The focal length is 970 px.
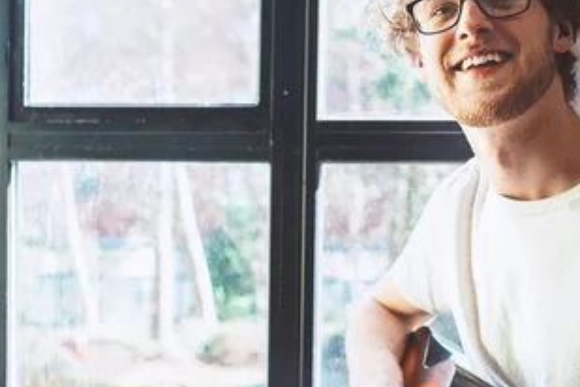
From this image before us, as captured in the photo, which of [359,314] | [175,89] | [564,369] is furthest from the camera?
[175,89]

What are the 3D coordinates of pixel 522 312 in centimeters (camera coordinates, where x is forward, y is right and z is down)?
(120, 29, 15)

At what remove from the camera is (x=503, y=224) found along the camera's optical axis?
1236 mm

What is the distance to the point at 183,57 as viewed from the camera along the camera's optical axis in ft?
5.81

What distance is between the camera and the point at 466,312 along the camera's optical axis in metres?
1.28

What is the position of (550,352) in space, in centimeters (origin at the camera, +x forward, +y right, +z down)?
(116, 31, 19)

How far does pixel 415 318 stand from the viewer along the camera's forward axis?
1456 millimetres

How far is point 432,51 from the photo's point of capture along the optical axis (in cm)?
121

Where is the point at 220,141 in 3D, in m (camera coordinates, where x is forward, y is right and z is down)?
(1.72, -0.12, -0.09)

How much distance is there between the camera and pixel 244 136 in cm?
170

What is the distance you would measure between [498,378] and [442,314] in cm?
30

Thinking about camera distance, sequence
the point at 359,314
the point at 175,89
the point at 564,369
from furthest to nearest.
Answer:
the point at 175,89 → the point at 359,314 → the point at 564,369

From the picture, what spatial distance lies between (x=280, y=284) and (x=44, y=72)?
596 mm

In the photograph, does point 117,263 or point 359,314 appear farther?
point 117,263

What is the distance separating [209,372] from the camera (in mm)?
1793

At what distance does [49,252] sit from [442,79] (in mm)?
936

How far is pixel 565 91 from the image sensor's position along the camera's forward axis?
1290 millimetres

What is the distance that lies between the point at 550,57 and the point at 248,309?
0.79 m

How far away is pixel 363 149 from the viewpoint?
5.40ft

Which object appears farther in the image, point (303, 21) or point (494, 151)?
point (303, 21)

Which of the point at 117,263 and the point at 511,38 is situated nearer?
the point at 511,38

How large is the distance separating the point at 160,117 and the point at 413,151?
459mm

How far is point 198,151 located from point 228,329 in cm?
33
